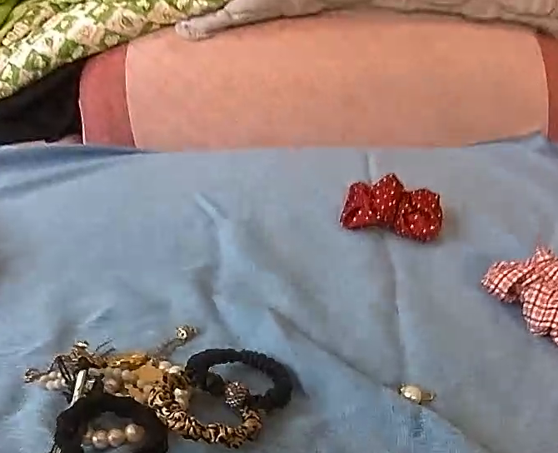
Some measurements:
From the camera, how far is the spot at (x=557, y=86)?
About 685 millimeters.
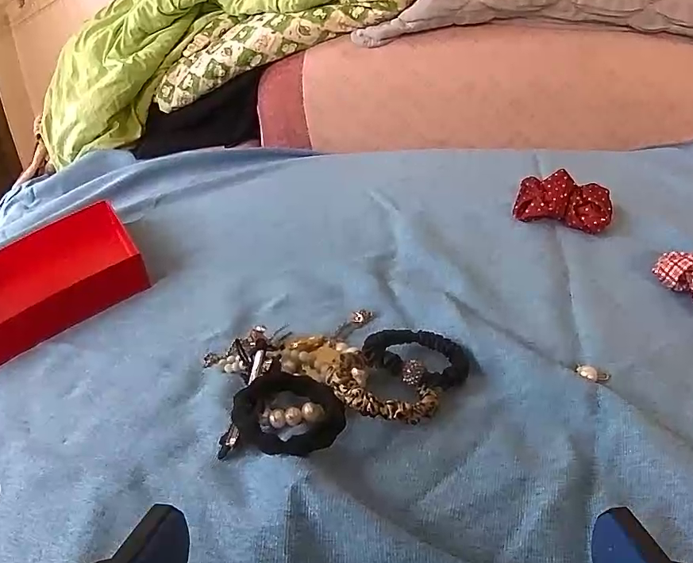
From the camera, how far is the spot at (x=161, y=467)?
About 230 millimeters.
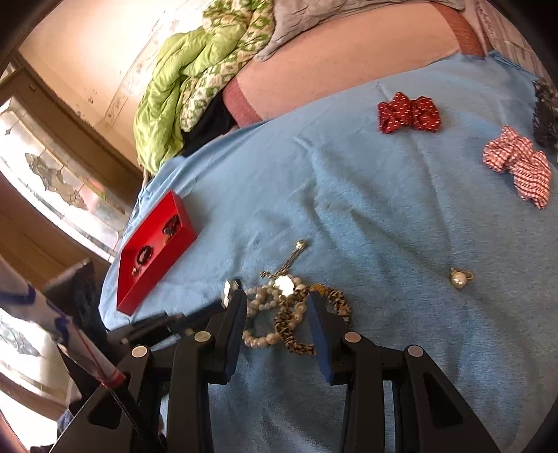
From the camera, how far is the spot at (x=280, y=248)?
About 230 millimeters.
